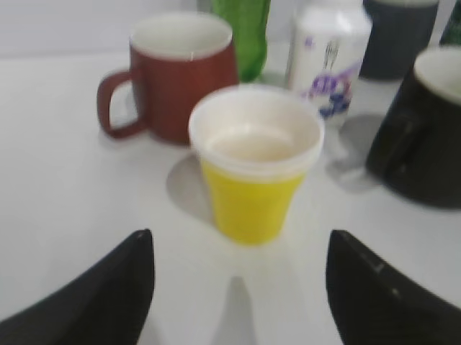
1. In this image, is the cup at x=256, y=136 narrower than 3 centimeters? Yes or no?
No
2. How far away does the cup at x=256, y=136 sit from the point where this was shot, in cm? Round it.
22
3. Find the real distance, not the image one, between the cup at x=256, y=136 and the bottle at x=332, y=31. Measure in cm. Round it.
11
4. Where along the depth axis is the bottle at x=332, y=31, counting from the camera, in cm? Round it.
26
